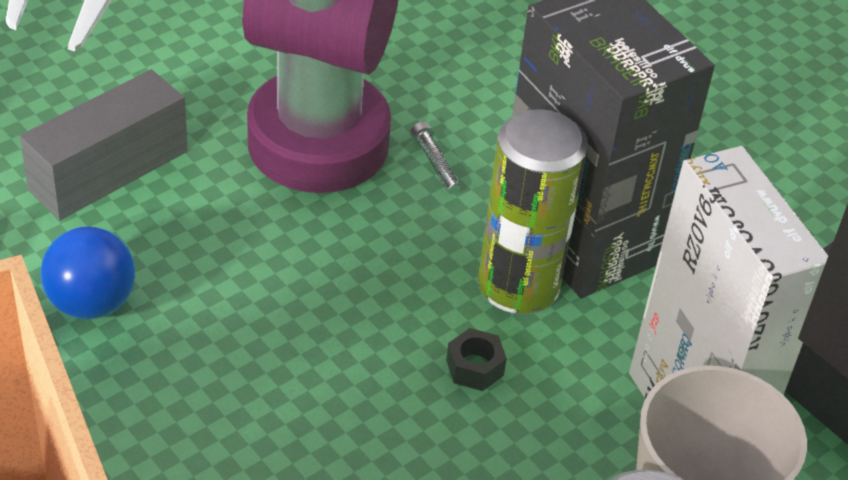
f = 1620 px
How far from the ball at pixel (87, 272) is the spot at (130, 380)?
1: 0.070 m
2: 0.026 m
3: 0.042 m

1

Depth-wise, the spot at (729, 468) or the bolt at pixel (435, 155): which comes first?
1: the spot at (729, 468)
2: the bolt at pixel (435, 155)

1

the depth at the ball at pixel (87, 272)?
1: 1.558 m
2: 0.963 m
3: 2.521 m

2

Quick one: depth of the nut at pixel (481, 348)?
1: 0.399 m
2: 0.999 m
3: 0.631 m
4: 1.581 m

2

What's the range from the camera to the spot at (130, 380)?
1: 1.951 m
2: 0.972 m
3: 0.242 m
4: 0.485 m

2

Depth reading at the spot at (769, 419)?
1: 0.393 m
2: 1.281 m
3: 0.583 m
4: 0.864 m

4

